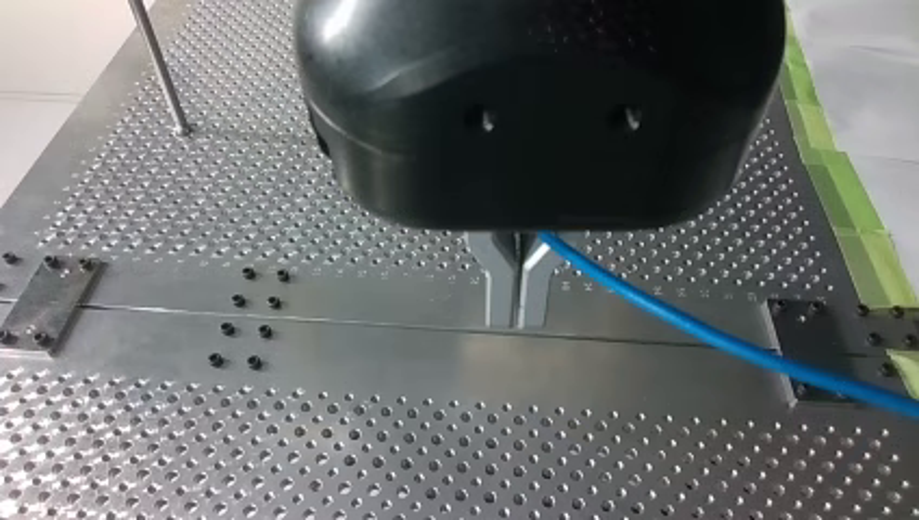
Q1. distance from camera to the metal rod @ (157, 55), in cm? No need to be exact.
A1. 64 cm

